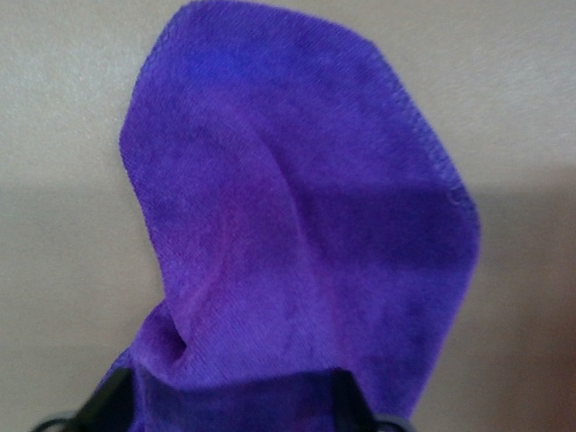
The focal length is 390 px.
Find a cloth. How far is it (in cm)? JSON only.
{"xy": [310, 211], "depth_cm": 14.6}
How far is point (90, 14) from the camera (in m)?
0.140
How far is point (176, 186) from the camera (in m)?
0.141
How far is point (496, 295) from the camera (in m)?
0.159
